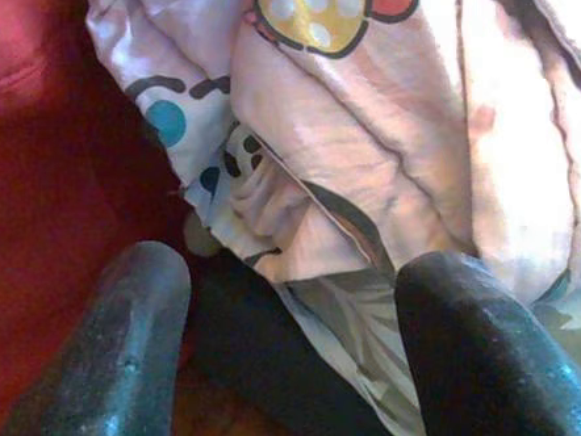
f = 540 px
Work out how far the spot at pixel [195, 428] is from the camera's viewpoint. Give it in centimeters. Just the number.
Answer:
56.9
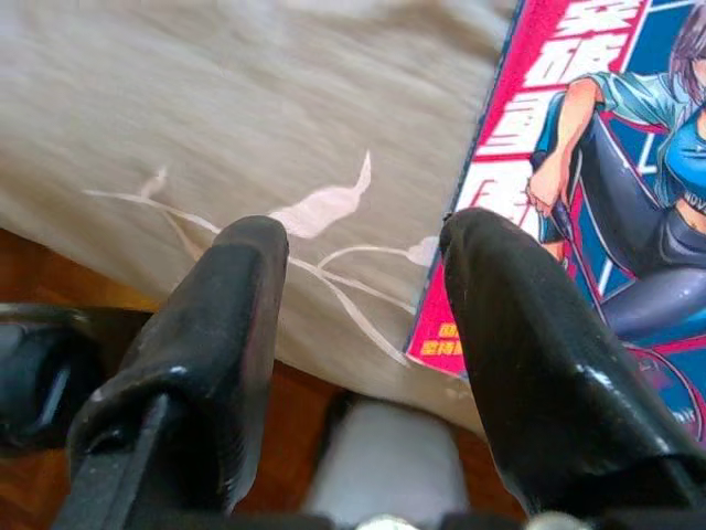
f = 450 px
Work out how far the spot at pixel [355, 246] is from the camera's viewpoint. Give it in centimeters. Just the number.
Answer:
19.8
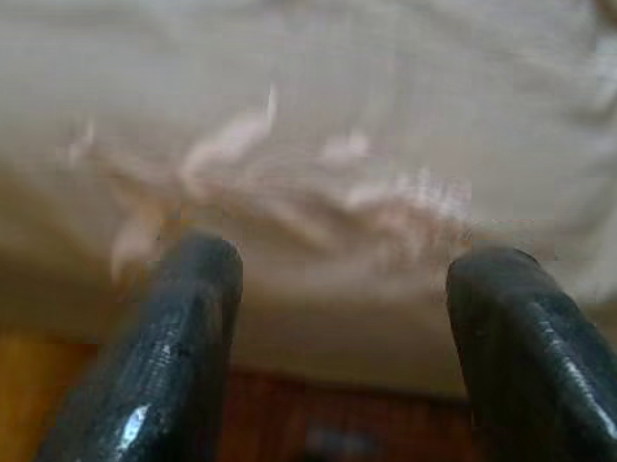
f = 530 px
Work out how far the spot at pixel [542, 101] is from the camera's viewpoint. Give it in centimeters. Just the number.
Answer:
30.7
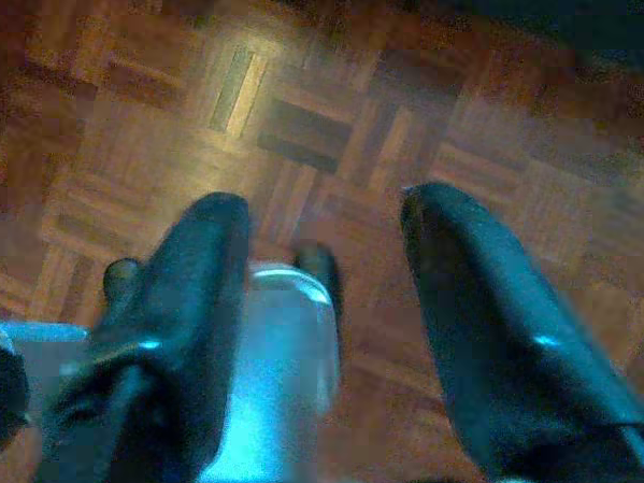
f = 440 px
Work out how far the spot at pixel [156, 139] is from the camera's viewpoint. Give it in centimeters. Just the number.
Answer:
63.1
